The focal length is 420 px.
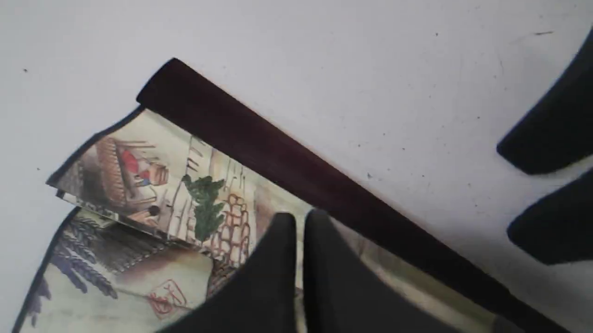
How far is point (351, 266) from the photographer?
0.280ft

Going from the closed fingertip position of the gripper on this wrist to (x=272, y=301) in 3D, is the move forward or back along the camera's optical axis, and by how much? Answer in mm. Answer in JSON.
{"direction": "back", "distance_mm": 51}

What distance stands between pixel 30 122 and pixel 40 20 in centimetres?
6.0

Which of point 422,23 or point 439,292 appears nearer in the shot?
point 439,292

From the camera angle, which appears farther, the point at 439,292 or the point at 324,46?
the point at 324,46

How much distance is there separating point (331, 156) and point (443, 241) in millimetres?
67

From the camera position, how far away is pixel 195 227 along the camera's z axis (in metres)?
0.207

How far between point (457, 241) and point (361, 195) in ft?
0.162

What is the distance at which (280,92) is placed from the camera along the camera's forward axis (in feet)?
0.727

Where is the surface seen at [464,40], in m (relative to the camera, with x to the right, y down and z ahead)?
(0.092, -0.054, 0.224)

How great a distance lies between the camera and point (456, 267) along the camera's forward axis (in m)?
0.197

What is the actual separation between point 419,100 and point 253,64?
3.54 inches

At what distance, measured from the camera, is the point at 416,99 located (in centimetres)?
21.8

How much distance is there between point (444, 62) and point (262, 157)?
0.108 metres

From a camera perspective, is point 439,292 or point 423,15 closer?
point 439,292

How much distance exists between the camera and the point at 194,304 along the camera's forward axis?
199 mm

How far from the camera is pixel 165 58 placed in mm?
228

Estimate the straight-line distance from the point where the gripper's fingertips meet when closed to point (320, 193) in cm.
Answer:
8.8

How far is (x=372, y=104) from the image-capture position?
0.715 feet

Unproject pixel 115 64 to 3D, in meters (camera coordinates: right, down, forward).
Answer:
(-0.096, -0.042, 0.228)

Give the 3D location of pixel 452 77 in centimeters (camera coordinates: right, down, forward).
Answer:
(8.4, -3.4, 22.0)

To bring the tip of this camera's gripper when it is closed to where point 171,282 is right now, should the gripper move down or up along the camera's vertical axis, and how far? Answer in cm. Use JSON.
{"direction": "down", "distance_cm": 3.8}

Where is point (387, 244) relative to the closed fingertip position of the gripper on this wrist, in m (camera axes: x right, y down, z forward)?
(0.044, 0.020, 0.080)

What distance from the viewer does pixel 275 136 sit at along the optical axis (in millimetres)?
216

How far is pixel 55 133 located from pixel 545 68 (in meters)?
0.258
